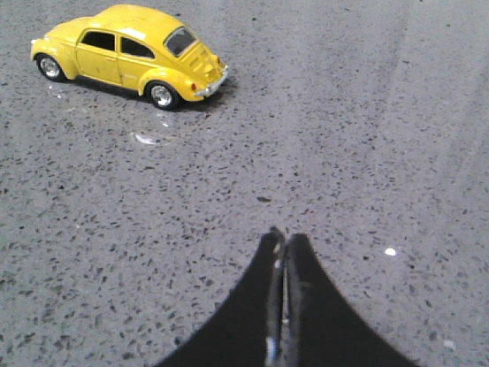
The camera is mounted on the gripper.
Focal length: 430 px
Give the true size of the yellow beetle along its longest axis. 4.0 in
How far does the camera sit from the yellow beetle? 9.1 in
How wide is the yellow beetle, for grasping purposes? 1.8 in
